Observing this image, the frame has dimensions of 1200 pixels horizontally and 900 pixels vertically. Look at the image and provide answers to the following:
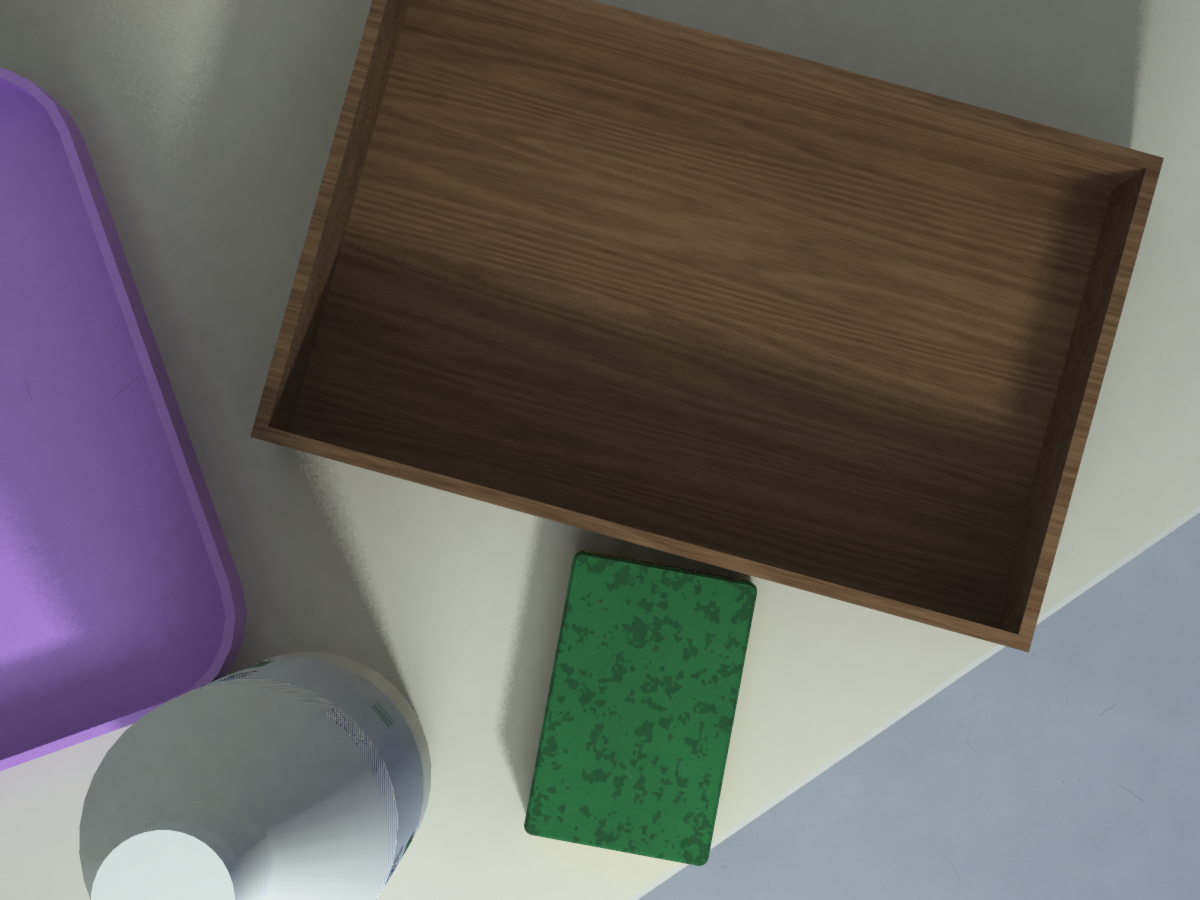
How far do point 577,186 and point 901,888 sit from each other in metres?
0.699

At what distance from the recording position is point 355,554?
2.997ft

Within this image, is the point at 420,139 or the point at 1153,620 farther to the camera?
the point at 1153,620

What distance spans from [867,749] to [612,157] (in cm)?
66.9

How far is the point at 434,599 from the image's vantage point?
91.3cm

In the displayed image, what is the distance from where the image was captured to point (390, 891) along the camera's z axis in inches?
35.87

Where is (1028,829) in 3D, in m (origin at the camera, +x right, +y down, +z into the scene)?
(0.221, 0.196, 1.520)

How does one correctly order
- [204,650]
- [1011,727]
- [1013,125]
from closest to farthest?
1. [1013,125]
2. [204,650]
3. [1011,727]

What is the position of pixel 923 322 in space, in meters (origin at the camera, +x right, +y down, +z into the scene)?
(0.100, -0.039, 0.912)

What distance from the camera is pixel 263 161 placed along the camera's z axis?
91.6 centimetres

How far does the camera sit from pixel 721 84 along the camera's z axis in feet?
2.996

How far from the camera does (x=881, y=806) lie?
152.0 cm

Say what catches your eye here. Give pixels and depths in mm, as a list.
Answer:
- bin [711,302]: 912 mm

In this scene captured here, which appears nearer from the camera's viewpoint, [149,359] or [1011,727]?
[149,359]

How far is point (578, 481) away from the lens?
0.911 meters

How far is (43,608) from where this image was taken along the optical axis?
910 millimetres

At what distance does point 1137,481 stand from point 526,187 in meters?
0.210

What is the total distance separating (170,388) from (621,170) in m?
0.155
